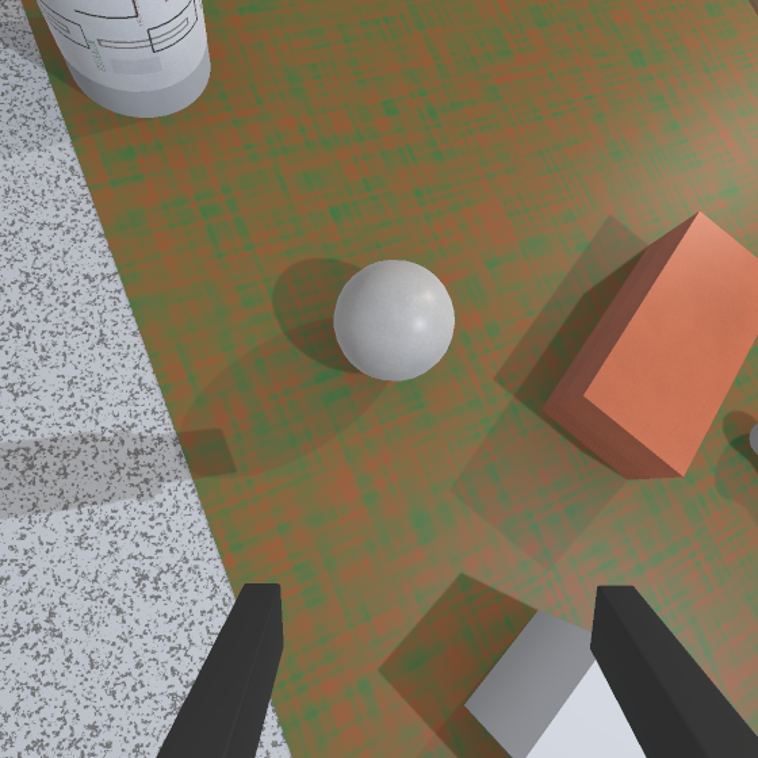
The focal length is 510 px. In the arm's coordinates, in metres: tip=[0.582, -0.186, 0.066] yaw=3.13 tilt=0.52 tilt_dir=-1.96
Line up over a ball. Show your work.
Ball: pixel (394, 320)
Spot straight below the gripper: (355, 558)
Error right in the picture ≈ 0.005 m
Error up in the picture ≈ 0.082 m
Picture right, in the arm's axes = (cos(yaw), sin(yaw)) = (cos(3.13), sin(3.13)) = (-1.000, 0.012)
Picture up, in the arm's axes = (-sin(yaw), cos(yaw)) = (-0.012, -1.000)
Move = error right * picture right + error up * picture up = 0.005 * (-1.000, 0.012) + 0.082 * (-0.012, -1.000) = (-0.006, -0.082) m
Goal = tip + move = (0.582, -0.186) + (-0.006, -0.082) = (0.576, -0.268) m
Distance to move = sqrt((-0.006)^2 + (-0.082)^2) = 0.082 m
Lined up already (within 0.02 m)? 0.082 >= 0.02, so no
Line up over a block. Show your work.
Block: pixel (552, 697)
Spot straight below the gripper: (355, 558)
Error right in the picture ≈ 0.058 m
Error up in the picture ≈ -0.038 m
Picture right, in the arm's axes = (cos(yaw), sin(yaw)) = (cos(3.13), sin(3.13)) = (-1.000, 0.012)
Picture up, in the arm's axes = (-sin(yaw), cos(yaw)) = (-0.012, -1.000)
Move = error right * picture right + error up * picture up = 0.058 * (-1.000, 0.012) + (-0.038) * (-0.012, -1.000) = (-0.058, 0.039) m
Goal = tip + move = (0.582, -0.186) + (-0.058, 0.039) = (0.524, -0.147) m
Distance to move = sqrt((-0.058)^2 + 0.039^2) = 0.070 m
Lined up already (within 0.02 m)? 0.070 >= 0.02, so no
